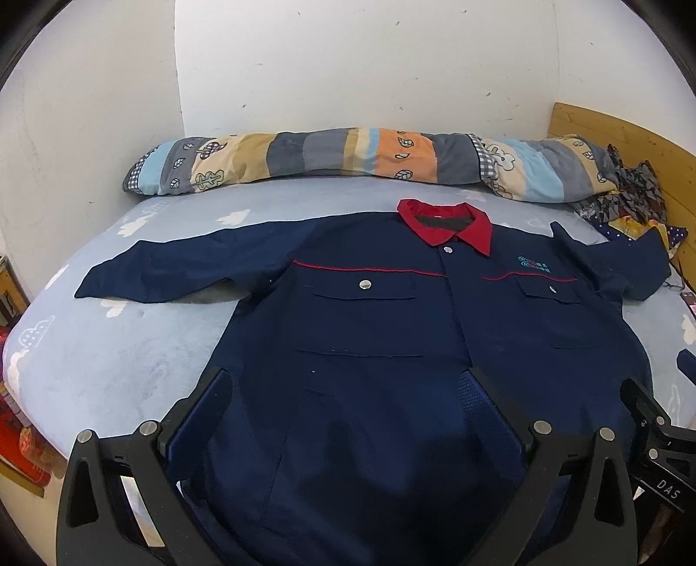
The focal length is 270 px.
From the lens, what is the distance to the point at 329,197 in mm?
607

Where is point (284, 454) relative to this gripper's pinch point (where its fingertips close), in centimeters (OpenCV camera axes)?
(-4.6, 9.0, 4.3)

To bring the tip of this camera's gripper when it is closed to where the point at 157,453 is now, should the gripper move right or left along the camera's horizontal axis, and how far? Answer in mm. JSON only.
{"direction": "left", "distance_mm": 55}

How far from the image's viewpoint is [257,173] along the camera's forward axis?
71.6cm

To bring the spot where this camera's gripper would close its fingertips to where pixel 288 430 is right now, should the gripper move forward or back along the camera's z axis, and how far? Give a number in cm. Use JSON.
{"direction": "forward", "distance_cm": 6.0}

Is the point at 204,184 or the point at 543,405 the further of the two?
the point at 204,184

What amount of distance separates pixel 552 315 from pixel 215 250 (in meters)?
0.518

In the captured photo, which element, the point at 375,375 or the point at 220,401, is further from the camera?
the point at 375,375

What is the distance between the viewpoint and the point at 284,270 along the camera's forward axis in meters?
0.340

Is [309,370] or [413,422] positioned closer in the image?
[413,422]

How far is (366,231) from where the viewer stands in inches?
17.09

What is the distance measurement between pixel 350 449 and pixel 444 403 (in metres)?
0.089

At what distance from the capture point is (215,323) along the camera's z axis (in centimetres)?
29.0

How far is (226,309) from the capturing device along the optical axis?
30.7 centimetres

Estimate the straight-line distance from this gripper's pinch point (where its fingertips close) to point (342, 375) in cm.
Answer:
11.1

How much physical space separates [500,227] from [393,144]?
1.277ft

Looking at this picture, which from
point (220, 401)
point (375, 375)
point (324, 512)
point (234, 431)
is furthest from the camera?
point (375, 375)

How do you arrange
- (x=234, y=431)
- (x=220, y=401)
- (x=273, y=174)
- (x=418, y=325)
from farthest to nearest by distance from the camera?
(x=273, y=174) > (x=418, y=325) > (x=234, y=431) > (x=220, y=401)

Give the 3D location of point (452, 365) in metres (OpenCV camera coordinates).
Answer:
(0.101, 0.071, 0.234)

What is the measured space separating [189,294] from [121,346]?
0.128 meters

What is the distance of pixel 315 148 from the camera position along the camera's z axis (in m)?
0.665

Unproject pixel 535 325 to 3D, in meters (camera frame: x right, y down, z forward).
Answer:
(0.227, 0.041, 0.261)

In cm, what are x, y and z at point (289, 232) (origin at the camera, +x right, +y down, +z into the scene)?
(-9.3, -9.9, 43.7)

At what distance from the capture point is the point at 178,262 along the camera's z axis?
393mm

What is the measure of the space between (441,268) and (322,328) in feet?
0.618

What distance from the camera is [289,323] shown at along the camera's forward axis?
0.284m

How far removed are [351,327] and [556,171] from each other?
80.3 cm
